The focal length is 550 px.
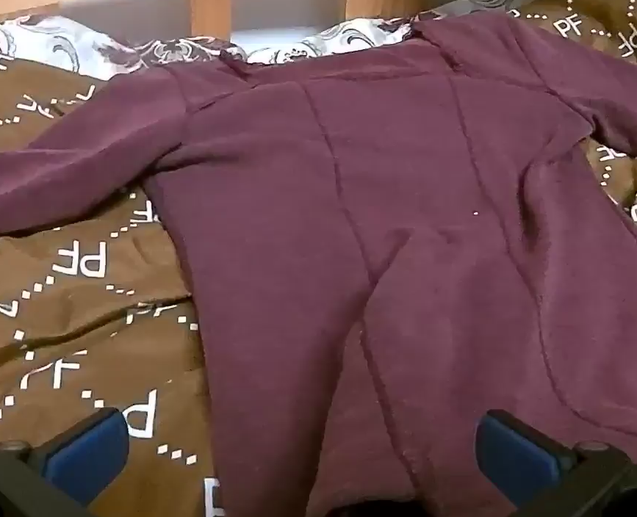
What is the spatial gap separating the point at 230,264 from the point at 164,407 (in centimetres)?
11.3

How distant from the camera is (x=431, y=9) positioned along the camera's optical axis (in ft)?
2.23

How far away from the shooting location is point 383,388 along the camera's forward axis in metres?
0.21

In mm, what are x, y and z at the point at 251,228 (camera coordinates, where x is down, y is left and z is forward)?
(-20, 44, 360)

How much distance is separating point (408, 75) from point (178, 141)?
0.769ft

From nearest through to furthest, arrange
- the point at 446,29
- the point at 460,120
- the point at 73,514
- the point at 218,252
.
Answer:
the point at 73,514
the point at 218,252
the point at 460,120
the point at 446,29

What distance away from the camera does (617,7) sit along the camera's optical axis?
19.24 inches

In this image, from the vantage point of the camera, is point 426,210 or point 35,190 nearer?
point 35,190

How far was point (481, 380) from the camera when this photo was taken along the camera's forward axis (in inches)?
10.21

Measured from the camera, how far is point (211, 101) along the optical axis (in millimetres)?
439

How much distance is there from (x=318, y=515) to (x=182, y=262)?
0.22m

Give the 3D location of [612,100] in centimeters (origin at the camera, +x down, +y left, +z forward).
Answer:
(-15.1, -27.7, 45.1)

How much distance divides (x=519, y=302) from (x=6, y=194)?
31.2cm

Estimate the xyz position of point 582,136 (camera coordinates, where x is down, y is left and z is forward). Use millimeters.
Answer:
(-110, -235, 442)

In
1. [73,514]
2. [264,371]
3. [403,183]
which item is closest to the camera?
[73,514]

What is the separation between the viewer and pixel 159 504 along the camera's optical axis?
209 mm

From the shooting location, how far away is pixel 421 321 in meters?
0.28

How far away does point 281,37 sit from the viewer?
65.7 cm

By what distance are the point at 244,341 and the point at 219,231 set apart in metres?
0.09

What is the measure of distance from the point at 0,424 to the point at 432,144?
1.235 feet

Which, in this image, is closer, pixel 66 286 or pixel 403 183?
pixel 66 286

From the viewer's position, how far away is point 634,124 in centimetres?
43.8
